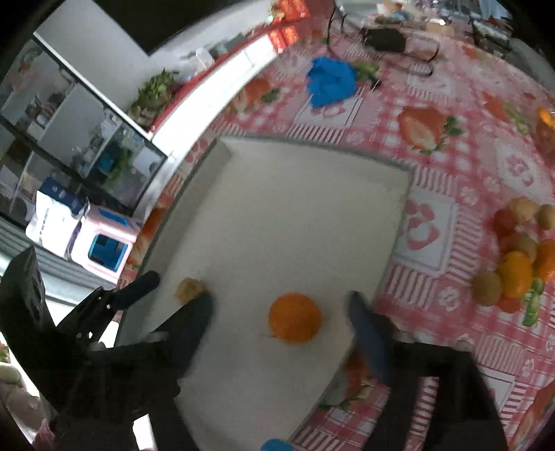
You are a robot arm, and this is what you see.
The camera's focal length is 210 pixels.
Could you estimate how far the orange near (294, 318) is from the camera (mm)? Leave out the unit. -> 127
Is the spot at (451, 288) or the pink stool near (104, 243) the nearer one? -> spot at (451, 288)
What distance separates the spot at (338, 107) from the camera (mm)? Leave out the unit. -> 222
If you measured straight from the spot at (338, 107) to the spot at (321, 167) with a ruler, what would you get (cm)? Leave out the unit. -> 10.7
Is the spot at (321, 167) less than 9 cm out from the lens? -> no
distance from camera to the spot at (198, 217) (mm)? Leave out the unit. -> 227
